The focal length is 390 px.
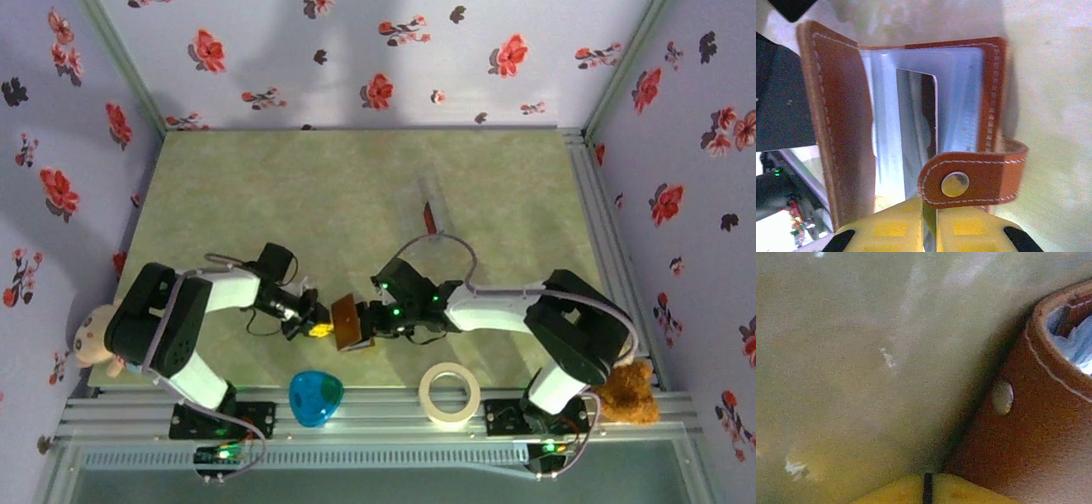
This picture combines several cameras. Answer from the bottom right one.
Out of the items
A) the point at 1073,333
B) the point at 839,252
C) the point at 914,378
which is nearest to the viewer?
the point at 839,252

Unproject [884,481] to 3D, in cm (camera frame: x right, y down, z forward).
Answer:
(-0.8, 2.1, 8.1)

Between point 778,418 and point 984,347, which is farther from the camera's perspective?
point 984,347

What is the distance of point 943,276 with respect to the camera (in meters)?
0.043

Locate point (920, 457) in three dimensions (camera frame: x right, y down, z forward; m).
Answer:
(-0.001, 0.017, 0.086)

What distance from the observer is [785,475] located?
0.166 feet

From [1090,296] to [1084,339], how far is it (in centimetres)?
1.2

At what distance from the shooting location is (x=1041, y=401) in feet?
0.211

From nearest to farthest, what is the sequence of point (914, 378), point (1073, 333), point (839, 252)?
point (839, 252) < point (914, 378) < point (1073, 333)

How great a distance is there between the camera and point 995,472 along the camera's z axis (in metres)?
0.079

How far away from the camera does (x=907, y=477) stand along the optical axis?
0.289 feet

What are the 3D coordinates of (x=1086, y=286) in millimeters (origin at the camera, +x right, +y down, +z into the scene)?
(32, -18, 76)

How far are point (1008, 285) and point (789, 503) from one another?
0.147 ft

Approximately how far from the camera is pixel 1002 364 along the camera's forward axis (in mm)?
78

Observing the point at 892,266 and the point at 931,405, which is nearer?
the point at 892,266

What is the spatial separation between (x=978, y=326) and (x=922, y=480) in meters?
0.042

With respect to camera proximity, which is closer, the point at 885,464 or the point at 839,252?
the point at 839,252

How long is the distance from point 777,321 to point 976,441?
0.191ft

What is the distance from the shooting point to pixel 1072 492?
0.236 feet

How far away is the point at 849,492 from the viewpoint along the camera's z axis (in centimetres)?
7.1

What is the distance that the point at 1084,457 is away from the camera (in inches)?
2.59
